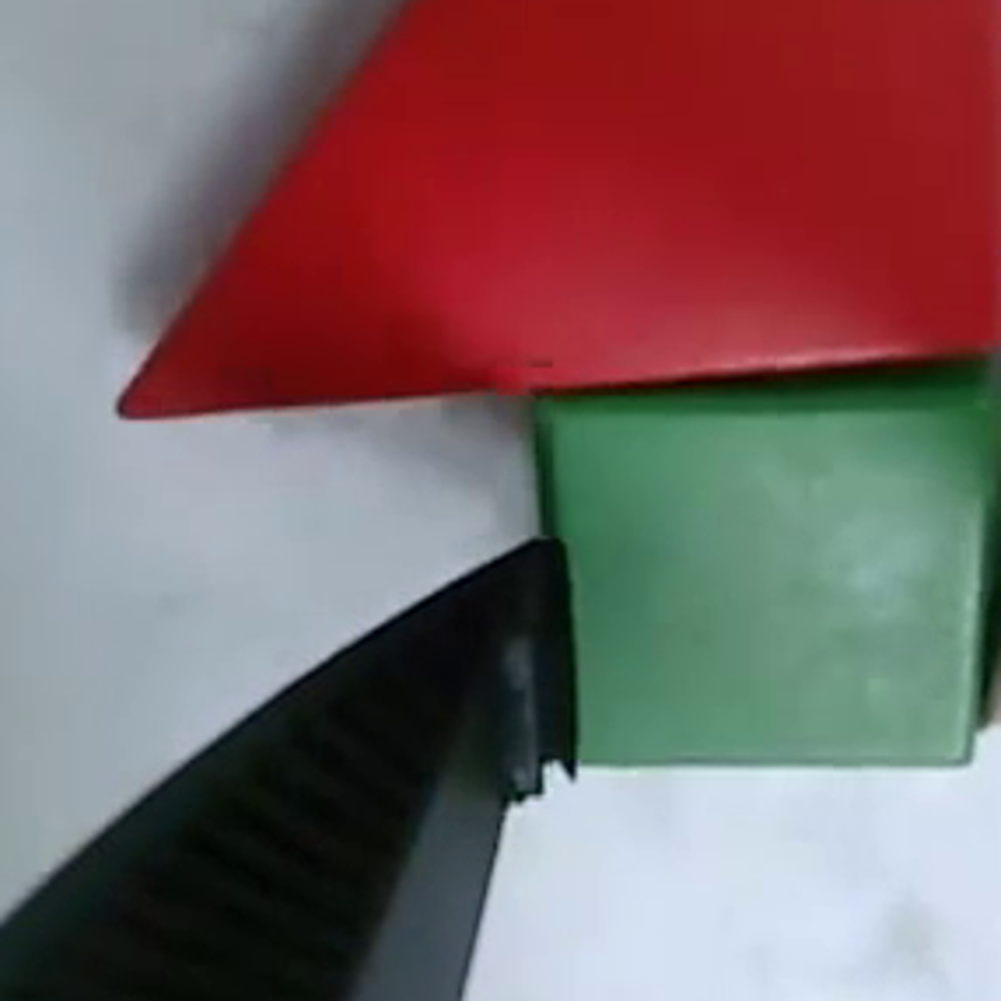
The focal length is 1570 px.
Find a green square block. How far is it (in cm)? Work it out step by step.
Location: (775, 540)
Edge pixels: (571, 594), (989, 559)
Size in the image = √((989 − 571)² + (594 − 559)²) = 419 px
Physical size ≈ 3.4 cm
Depth = focal length × physical size ÷ size in the image = 1570 × 3.4 ÷ 419 = 12.7 cm
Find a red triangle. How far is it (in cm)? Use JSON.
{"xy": [673, 131], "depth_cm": 11.1}
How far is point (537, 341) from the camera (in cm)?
11.8
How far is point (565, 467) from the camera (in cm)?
12.3
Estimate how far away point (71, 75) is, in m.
0.12
